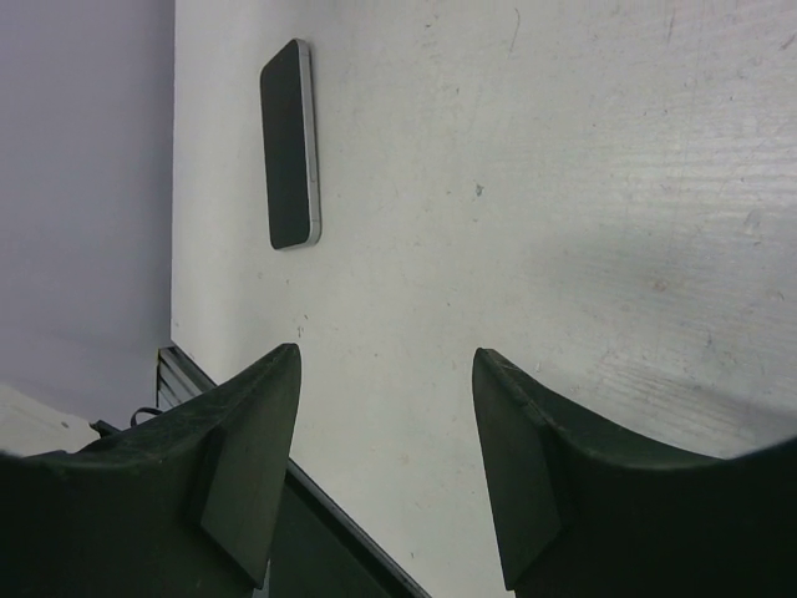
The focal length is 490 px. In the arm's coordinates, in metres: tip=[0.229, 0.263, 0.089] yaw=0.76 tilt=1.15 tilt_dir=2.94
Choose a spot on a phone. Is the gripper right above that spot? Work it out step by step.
Phone: at (287, 81)
Where the gripper would land: (552, 339)
Gap right in the picture ≈ -0.213 m
Gap up in the picture ≈ 0.169 m
Picture right, in the arm's axes = (cos(yaw), sin(yaw)) = (cos(0.76), sin(0.76)) = (0.725, 0.689)
Picture up, in the arm's axes = (-sin(yaw), cos(yaw)) = (-0.689, 0.725)
Move = gap right * picture right + gap up * picture up = -0.213 * (0.725, 0.689) + 0.169 * (-0.689, 0.725) = (-0.271, -0.024) m
Goal = tip + move = (0.229, 0.263) + (-0.271, -0.024) = (-0.042, 0.239) m
Distance to move = sqrt((-0.271)^2 + (-0.024)^2) = 0.272 m
Lined up (within 0.02 m)? 0.272 >= 0.02, so no
